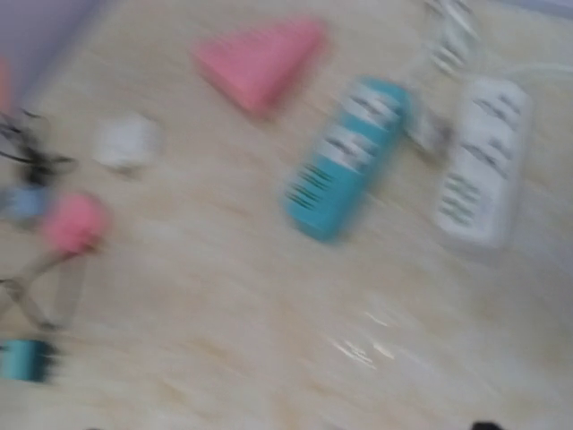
From where this photo was taken, how far away is the surface at (472,314)?

Roughly 0.339 m.

What is the distance between the camera and the surface at (8,417)?

Roughly 0.411 m.

Estimate depth: the surface at (175,312).

Roughly 0.412 m.

Less than 0.68 m between the lens and the surface at (184,109)?

Yes.

Checking: how far is the surface at (175,312) from the surface at (8,417)?

Roughly 0.222 m.

Please tell me the depth of the surface at (16,148) as seen from the camera.

Roughly 0.580 m.

What is the distance between the camera and the surface at (278,26)?

Roughly 0.497 m.

From the camera, how far is the surface at (494,195)?

Roughly 0.345 m.

